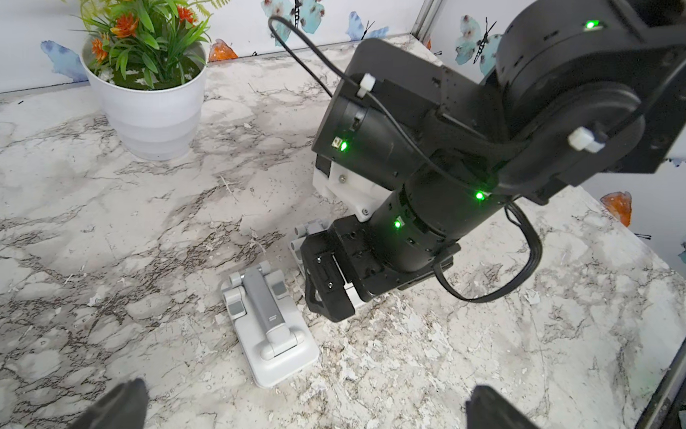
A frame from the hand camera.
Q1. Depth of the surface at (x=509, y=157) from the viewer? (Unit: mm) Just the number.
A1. 167

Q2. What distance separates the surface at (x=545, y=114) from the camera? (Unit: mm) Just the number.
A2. 154

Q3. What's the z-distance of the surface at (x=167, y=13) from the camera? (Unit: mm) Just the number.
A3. 282

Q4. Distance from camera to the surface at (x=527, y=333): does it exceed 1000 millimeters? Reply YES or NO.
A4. NO

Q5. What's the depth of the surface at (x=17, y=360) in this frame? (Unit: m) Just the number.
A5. 0.258

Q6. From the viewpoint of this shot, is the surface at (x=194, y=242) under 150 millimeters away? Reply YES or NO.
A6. NO

